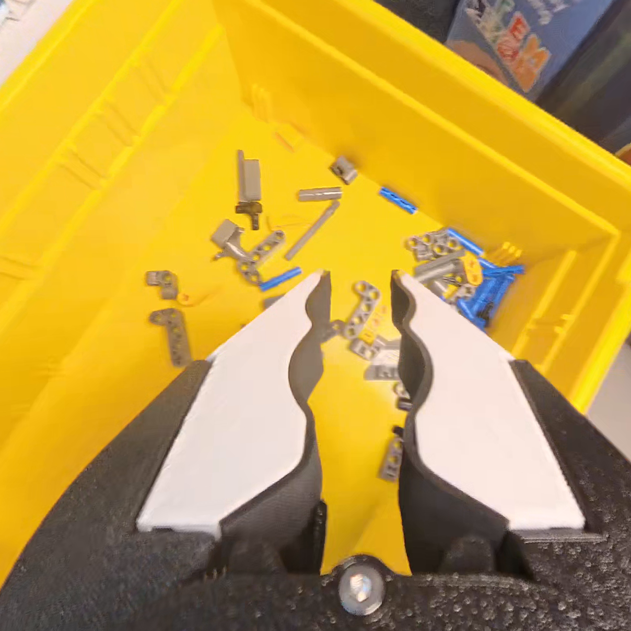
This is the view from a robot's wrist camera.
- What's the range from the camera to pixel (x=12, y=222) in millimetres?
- about 168 millimetres
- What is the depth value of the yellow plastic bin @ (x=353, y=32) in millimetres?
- about 153 millimetres
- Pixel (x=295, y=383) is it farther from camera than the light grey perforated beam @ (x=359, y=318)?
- no
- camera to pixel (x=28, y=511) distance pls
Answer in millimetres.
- about 230 millimetres
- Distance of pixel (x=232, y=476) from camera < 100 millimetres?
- yes
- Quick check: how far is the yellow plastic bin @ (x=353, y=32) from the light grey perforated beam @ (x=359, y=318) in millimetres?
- about 130 millimetres
